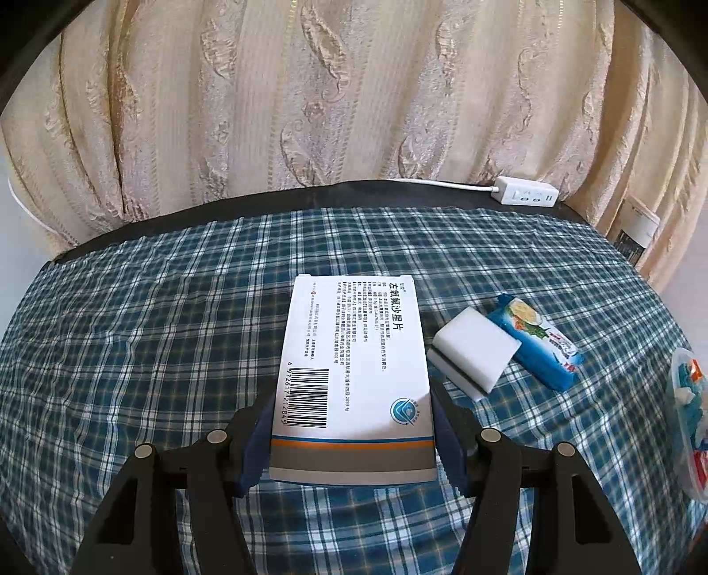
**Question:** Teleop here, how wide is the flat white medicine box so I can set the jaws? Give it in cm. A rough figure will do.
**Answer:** Roughly 6 cm.

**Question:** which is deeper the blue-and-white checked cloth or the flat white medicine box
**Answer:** The blue-and-white checked cloth.

